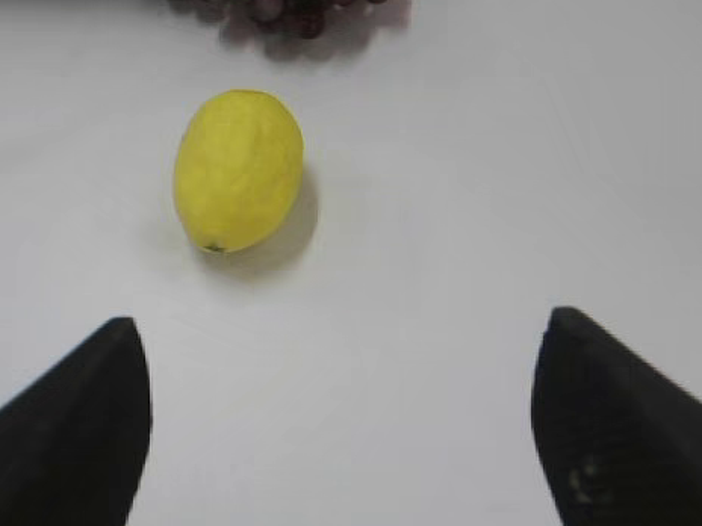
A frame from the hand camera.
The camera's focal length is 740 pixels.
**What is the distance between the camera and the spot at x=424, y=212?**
378 millimeters

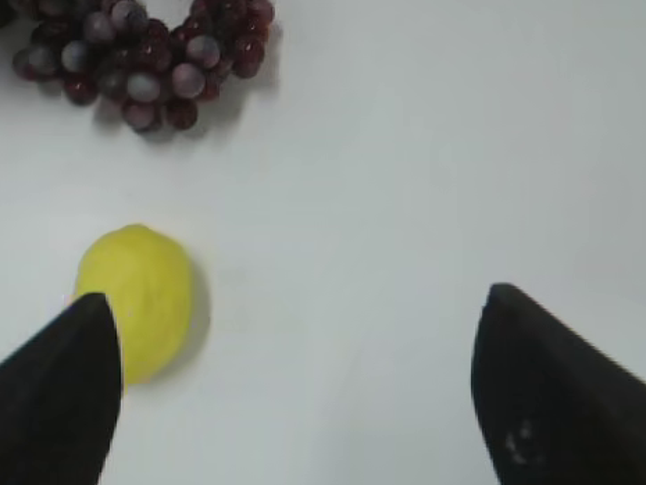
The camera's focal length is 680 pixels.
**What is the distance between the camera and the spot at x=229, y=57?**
374 millimeters

